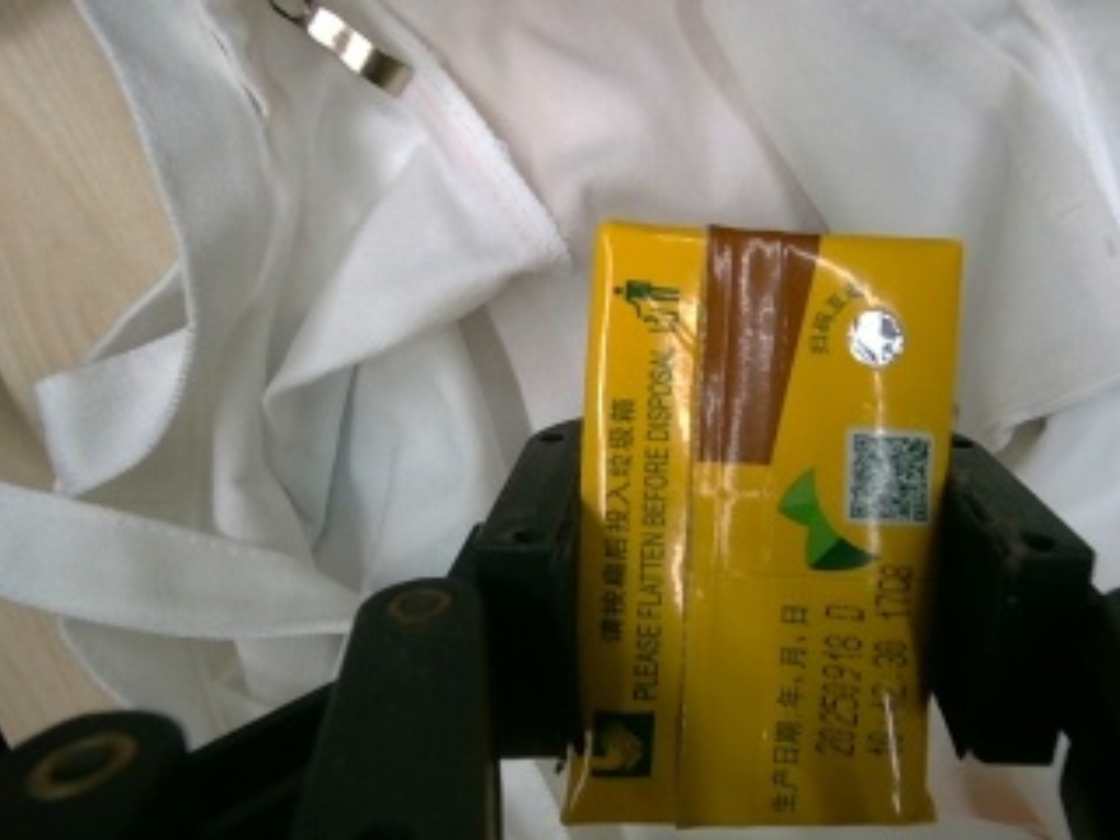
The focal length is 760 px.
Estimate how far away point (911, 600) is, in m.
0.073
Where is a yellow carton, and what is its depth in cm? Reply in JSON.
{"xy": [771, 344], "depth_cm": 7.0}
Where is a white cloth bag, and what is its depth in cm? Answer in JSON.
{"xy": [302, 404], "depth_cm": 18.9}
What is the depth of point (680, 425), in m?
0.071
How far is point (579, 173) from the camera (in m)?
0.180
